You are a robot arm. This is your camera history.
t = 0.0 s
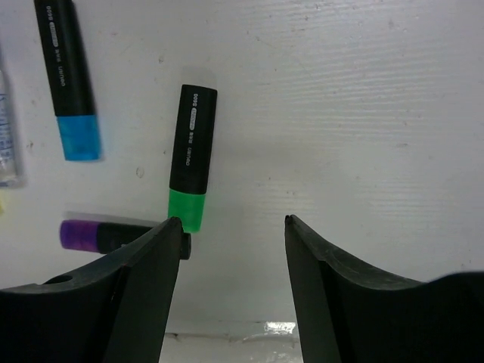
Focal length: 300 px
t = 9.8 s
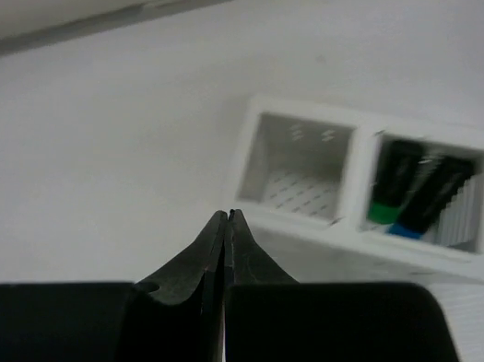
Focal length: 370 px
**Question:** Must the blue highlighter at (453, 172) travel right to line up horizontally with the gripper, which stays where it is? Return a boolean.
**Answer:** False

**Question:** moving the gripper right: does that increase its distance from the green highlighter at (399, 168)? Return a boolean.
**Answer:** False

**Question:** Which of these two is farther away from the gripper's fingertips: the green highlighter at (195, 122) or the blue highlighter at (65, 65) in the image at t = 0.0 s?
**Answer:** blue highlighter

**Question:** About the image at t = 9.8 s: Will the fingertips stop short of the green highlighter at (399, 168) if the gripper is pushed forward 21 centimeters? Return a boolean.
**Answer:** False

